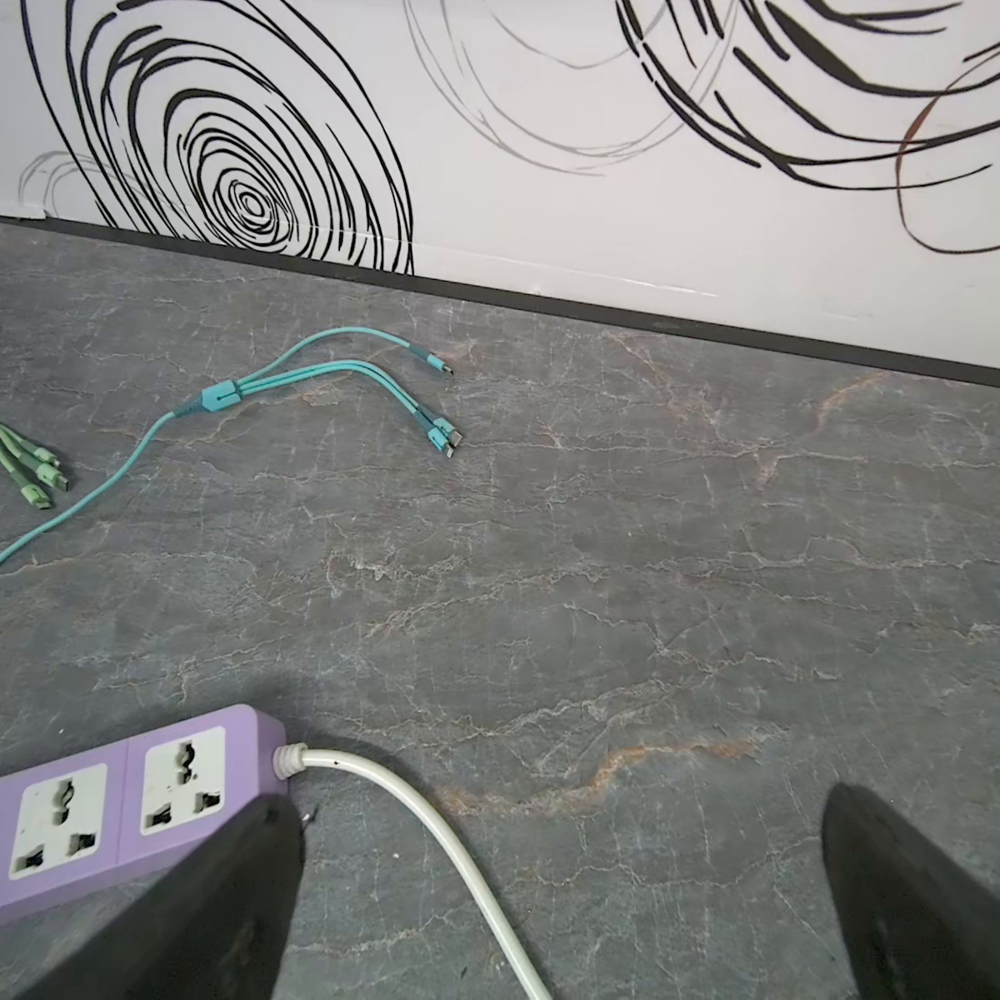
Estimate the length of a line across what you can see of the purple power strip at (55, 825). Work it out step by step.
True size ≈ 5.5 cm
Opposite edges: (37, 767), (77, 896)
Apparent size = √((77 - 37)² + (896 - 767)²) = 135 px
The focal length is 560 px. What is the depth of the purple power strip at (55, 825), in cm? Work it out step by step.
Distance = focal length × true size / apparent size = 560 × 5.5 / 135 = 22.8 cm
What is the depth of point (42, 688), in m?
0.293
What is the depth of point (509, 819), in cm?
26.2
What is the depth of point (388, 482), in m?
0.359
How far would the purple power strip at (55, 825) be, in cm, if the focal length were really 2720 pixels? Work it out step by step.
Distance = focal length × true size / apparent size = 2720 × 5.5 / 135 = 110.8 cm
